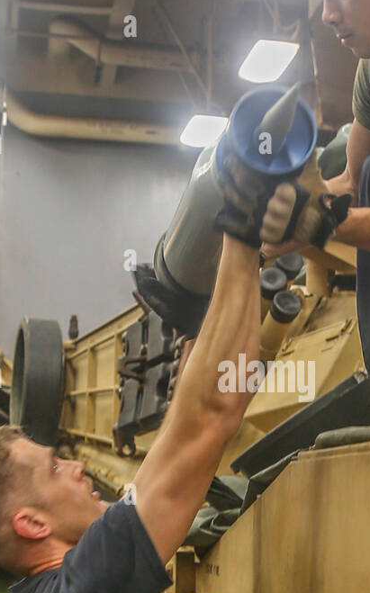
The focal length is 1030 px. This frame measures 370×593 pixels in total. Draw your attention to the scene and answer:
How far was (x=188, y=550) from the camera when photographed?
3.27 meters

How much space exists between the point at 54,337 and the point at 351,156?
6117 mm

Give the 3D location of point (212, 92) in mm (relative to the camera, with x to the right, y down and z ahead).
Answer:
(321, -2309, 12110)

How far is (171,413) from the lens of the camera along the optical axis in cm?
200

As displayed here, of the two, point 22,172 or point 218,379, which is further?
point 22,172

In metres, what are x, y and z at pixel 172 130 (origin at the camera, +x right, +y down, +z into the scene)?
(-0.15, -2.10, 13.49)

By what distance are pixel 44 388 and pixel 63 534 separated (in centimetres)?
614

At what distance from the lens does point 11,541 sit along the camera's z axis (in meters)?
2.27

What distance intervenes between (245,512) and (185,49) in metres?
10.1

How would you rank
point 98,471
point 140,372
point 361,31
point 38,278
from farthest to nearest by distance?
point 38,278 > point 98,471 > point 140,372 > point 361,31

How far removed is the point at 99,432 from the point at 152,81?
6833mm

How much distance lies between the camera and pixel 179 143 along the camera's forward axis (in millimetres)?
13612

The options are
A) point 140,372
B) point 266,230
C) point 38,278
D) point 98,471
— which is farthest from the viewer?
point 38,278

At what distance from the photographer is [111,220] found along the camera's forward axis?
13794 mm

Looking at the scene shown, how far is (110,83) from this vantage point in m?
13.1

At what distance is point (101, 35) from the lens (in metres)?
12.3

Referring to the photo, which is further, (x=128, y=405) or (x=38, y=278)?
(x=38, y=278)

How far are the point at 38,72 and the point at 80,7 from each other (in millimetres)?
1868

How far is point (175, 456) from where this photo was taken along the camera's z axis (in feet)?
6.52

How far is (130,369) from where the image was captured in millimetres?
5844

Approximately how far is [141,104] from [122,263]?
2020mm

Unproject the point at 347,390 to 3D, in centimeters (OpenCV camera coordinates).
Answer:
(40, 23, 254)

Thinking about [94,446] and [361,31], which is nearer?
[361,31]
